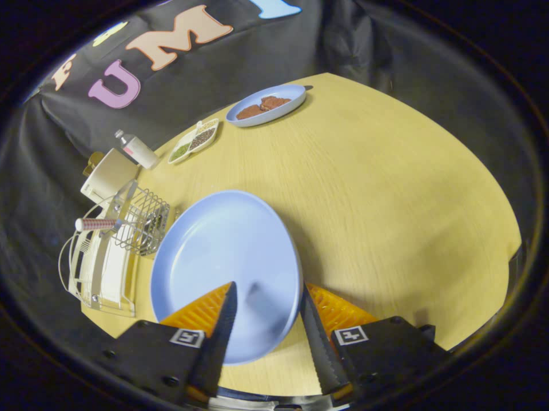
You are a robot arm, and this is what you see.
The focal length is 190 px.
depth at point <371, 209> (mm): 173
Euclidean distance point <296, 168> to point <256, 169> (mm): 65
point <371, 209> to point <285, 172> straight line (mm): 129
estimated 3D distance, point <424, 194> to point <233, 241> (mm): 223
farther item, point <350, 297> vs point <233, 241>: point <233, 241>
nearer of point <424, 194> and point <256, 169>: point <424, 194>
